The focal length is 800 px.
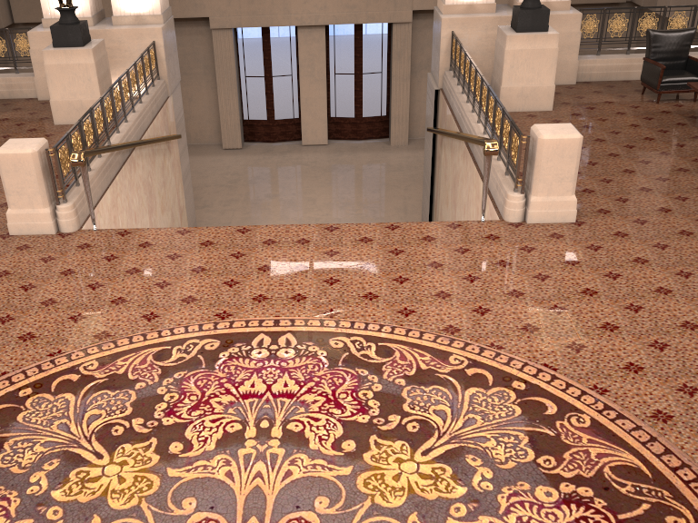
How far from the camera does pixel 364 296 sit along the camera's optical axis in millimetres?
6345

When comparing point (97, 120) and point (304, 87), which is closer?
point (97, 120)

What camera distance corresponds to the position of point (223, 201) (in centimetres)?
1647

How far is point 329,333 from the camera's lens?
5845mm

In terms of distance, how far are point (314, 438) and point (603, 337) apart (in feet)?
7.58

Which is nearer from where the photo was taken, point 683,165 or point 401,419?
point 401,419

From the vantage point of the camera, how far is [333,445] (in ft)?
15.3

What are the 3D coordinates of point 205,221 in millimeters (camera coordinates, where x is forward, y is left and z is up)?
(15541, 2771, 774)

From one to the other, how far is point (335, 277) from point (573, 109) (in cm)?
570

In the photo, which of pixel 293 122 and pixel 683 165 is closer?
pixel 683 165

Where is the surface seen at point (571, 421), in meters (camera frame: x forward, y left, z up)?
(4.87, -1.35, -0.98)

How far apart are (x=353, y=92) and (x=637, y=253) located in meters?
13.2

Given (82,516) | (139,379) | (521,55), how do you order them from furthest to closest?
1. (521,55)
2. (139,379)
3. (82,516)

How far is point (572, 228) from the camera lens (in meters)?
7.49

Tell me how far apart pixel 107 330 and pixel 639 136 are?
686cm

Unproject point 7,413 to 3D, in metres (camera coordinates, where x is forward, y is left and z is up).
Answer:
(4.97, 2.19, -0.97)

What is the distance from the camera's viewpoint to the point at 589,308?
6135 mm

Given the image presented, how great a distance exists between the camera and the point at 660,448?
464cm

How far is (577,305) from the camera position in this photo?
618 centimetres

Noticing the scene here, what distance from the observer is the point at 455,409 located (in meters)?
5.00

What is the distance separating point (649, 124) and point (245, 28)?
432 inches

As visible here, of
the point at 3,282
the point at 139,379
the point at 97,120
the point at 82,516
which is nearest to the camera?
the point at 82,516

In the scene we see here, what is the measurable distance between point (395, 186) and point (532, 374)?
470 inches
